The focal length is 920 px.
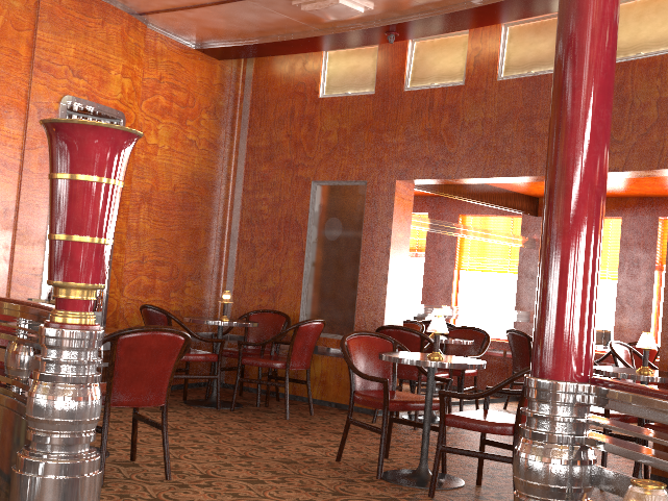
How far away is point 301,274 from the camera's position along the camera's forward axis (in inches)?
341

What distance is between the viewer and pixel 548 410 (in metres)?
2.98

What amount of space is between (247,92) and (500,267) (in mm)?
3173

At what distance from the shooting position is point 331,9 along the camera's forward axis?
6.86m

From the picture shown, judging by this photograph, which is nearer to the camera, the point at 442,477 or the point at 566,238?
the point at 566,238

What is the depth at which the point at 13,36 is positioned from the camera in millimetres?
6673

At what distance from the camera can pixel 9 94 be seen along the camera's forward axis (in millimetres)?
6678

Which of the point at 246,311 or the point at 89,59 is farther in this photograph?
the point at 246,311

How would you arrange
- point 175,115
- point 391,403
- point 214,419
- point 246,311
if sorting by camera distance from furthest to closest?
point 246,311 > point 175,115 > point 214,419 > point 391,403

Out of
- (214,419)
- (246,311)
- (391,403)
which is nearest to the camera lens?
(391,403)

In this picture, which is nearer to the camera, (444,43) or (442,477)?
(442,477)

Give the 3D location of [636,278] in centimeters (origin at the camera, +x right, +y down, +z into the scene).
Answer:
(307, 29, 928)

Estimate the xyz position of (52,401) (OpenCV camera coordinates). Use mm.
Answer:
(-1033, 556, 3449)

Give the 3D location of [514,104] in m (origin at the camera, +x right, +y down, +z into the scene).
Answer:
(1.42, -1.15, 7.21)

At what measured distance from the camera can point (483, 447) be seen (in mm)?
5357

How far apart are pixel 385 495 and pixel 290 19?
4.12m

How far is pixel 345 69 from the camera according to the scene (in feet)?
28.2

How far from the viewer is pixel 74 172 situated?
347 cm

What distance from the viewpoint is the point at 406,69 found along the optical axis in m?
8.09

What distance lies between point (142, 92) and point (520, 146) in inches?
128

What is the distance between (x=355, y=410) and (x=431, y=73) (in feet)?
9.88

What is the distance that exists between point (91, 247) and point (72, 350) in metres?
0.39

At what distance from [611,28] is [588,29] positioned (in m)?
0.08
